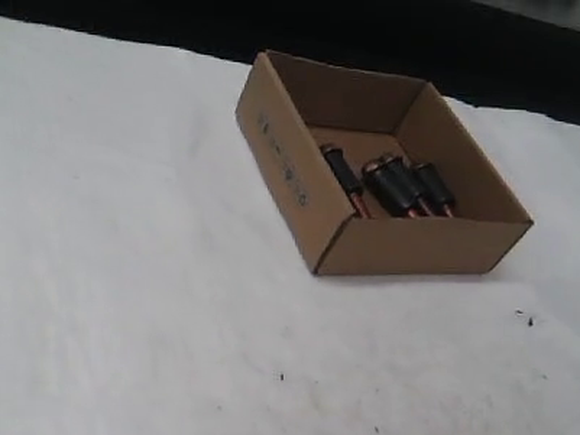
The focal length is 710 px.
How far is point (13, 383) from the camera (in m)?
0.301
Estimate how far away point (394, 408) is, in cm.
37.6
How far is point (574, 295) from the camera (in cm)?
51.4
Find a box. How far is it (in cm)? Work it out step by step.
Position in the image: (417, 244)
Endpoints: (281, 52), (441, 273)
Size in pixels = sqrt((441 - 281)^2 + (273 - 52)^2) = 273 px
Physical size ≈ 18.0 cm
Depth = focal length * physical size / size in pixels = 710 * 18.0 / 273 = 46.8 cm
